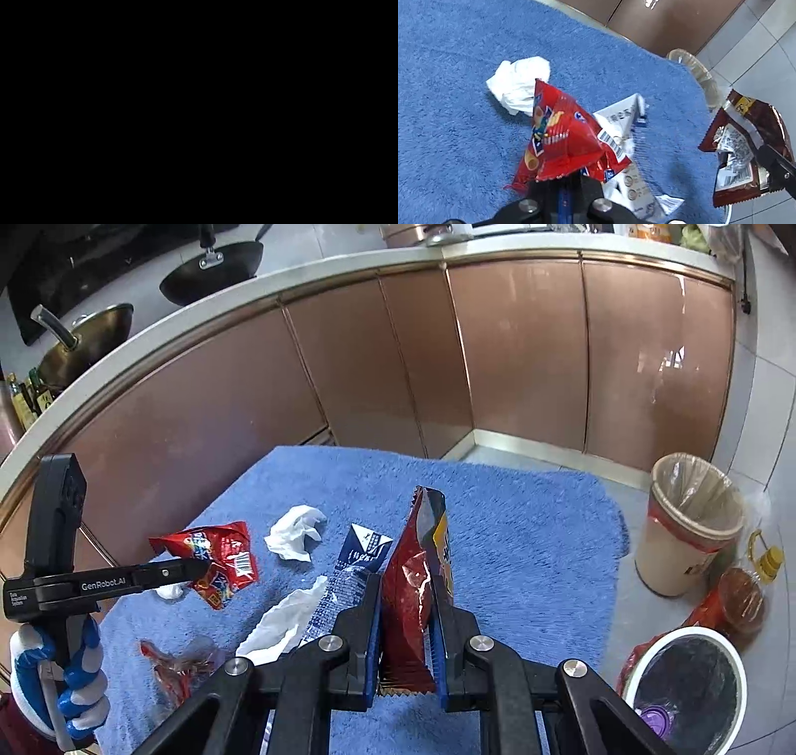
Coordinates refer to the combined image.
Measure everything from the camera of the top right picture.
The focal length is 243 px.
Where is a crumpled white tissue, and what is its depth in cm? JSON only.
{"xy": [519, 84], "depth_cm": 22.3}
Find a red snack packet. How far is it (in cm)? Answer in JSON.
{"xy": [564, 139], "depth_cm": 10.5}
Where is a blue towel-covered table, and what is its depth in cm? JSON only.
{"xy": [410, 48], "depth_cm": 22.4}
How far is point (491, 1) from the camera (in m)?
0.317
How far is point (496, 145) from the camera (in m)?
0.208
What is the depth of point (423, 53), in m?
0.229
